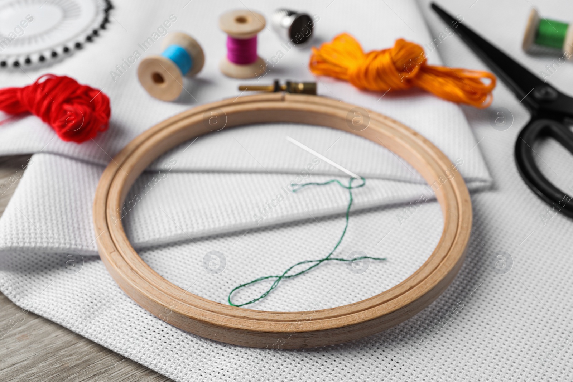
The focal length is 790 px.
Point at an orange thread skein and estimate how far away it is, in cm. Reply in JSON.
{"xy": [400, 71], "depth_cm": 42.4}
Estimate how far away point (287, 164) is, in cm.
40.3
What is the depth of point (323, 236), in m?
0.380
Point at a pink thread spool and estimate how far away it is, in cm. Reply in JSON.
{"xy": [242, 44], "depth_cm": 43.5}
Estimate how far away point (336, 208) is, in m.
0.385
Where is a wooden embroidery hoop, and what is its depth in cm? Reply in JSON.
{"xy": [279, 322], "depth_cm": 33.3}
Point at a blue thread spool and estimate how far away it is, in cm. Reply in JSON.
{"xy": [171, 66], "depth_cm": 41.5}
